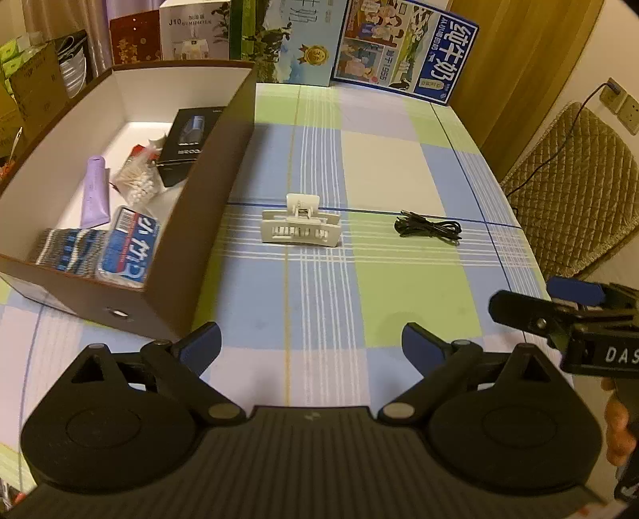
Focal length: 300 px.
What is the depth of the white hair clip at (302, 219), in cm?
32.7
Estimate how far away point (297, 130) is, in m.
0.44
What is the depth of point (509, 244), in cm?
38.4
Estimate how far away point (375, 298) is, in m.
0.31
